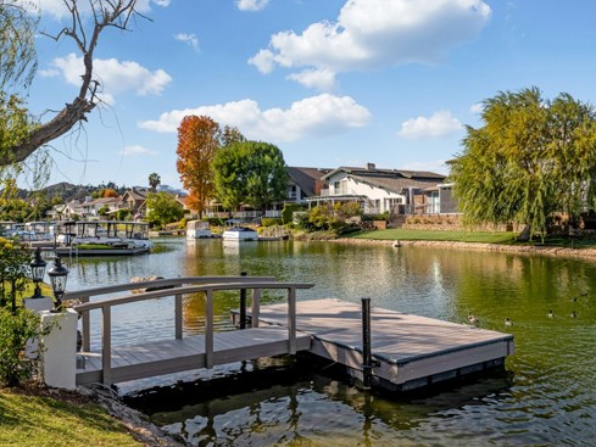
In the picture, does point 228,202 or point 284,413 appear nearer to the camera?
point 284,413

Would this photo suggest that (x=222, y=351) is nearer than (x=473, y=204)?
Yes

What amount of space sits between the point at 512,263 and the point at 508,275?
16.5ft

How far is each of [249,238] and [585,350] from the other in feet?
142

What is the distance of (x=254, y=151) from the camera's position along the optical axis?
67479 millimetres

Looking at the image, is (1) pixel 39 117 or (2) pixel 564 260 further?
(2) pixel 564 260

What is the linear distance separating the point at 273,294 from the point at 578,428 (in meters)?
14.3

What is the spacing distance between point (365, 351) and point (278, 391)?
171 cm

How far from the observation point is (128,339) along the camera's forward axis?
520 inches

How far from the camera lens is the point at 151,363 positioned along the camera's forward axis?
8.92 m

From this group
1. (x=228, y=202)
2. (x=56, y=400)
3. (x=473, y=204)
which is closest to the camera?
(x=56, y=400)

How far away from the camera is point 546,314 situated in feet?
50.2

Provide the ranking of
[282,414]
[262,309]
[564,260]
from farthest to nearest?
[564,260] > [262,309] > [282,414]

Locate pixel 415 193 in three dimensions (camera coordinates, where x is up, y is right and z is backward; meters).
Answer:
(3.46, 13.32, -61.87)

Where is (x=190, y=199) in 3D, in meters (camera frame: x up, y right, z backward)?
(3.37, -14.83, -76.07)

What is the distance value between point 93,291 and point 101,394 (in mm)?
2467

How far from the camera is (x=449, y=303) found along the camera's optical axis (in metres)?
17.7

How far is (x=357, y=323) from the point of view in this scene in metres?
11.9

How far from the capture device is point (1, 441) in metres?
5.20

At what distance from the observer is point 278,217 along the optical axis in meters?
66.2

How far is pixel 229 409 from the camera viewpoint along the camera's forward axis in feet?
29.0

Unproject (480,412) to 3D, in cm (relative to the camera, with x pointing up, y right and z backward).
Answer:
(-291, 282, -835)

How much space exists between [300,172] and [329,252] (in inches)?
1575
